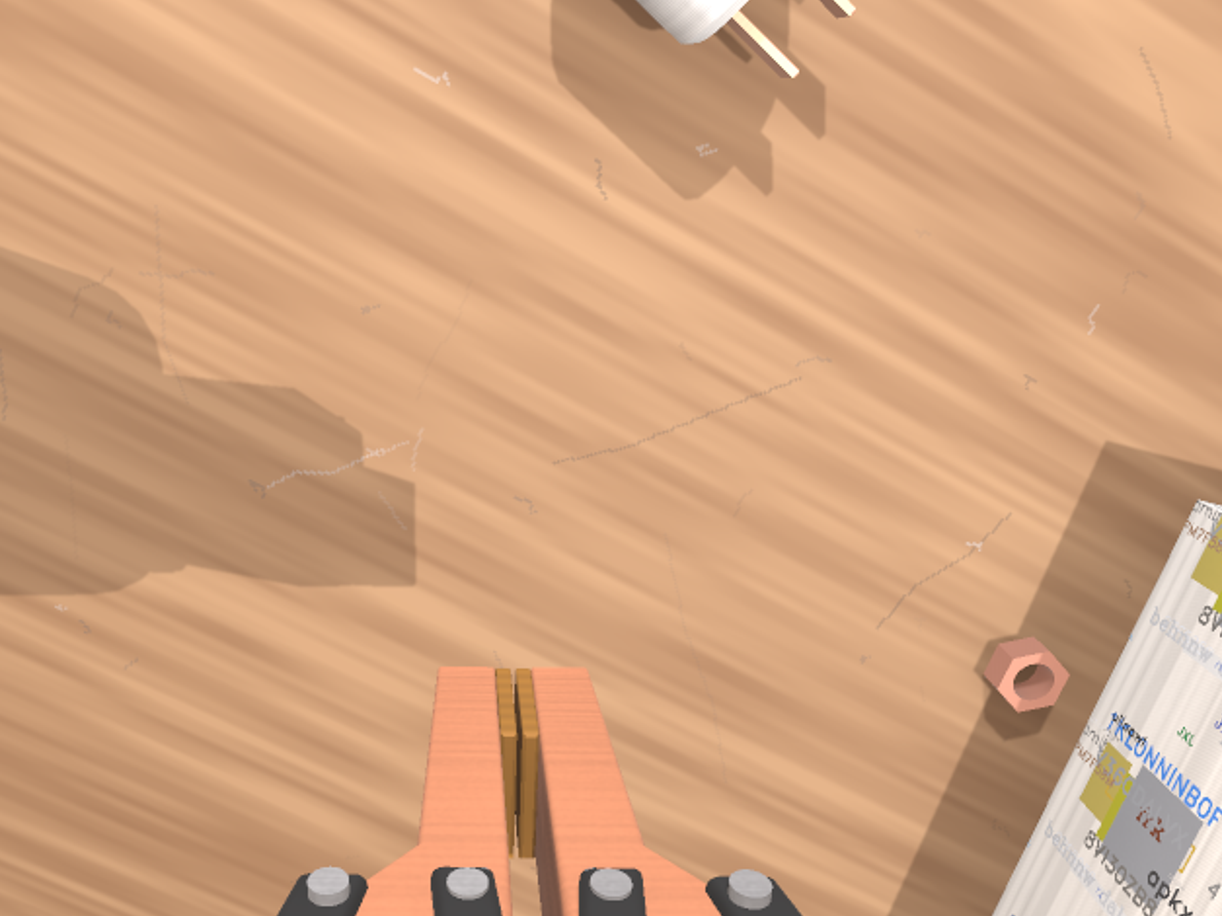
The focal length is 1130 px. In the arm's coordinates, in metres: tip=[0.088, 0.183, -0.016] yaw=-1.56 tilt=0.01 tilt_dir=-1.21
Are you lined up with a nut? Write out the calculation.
Nut: pixel (1037, 685)
Going straight down, the gripper lands at: (492, 571)
Error right in the image ≈ 0.115 m
Error up in the image ≈ -0.024 m
Image right, in the arm's axes = (cos(yaw), sin(yaw)) = (cos(-1.56), sin(-1.56)) = (0.011, -1.000)
Image up, in the arm's axes = (-sin(yaw), cos(yaw)) = (1.000, 0.011)
Move = error right · image right + error up · image up = 0.115 · (0.011, -1.000) + (-0.024) · (1.000, 0.011) = (-0.023, -0.115) m
New position = tip + move = (0.088, 0.183) + (-0.023, -0.115) = (0.065, 0.068) m
Length of the move = √((-0.023)² + (-0.115)²) = 0.117 m
Lined up (within 0.02 m)? 0.117 ≥ 0.02, so no
